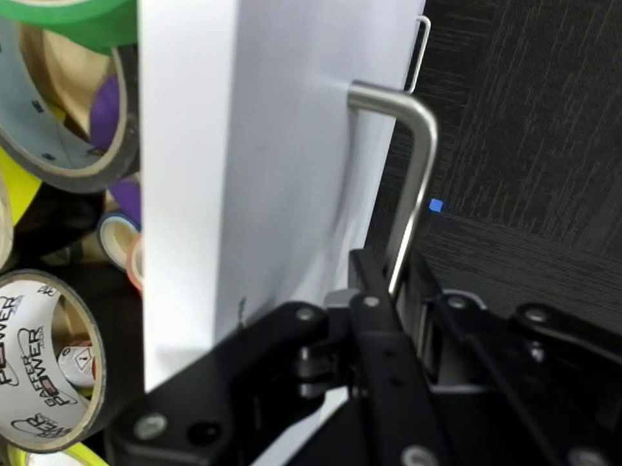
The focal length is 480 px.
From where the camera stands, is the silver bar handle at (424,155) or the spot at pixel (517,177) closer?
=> The silver bar handle at (424,155).
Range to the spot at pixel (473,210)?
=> About 35.9 inches.
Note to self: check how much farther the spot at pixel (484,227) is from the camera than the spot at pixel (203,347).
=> About 32.1 inches.
